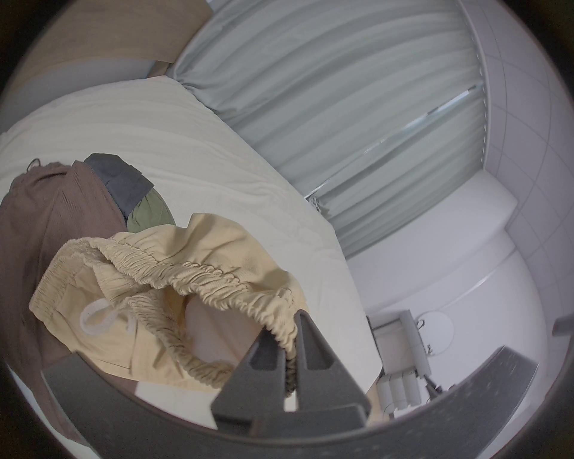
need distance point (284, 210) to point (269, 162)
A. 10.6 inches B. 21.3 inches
B.
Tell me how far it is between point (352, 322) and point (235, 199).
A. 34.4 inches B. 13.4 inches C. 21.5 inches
A.
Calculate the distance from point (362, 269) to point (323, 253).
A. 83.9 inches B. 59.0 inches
B.
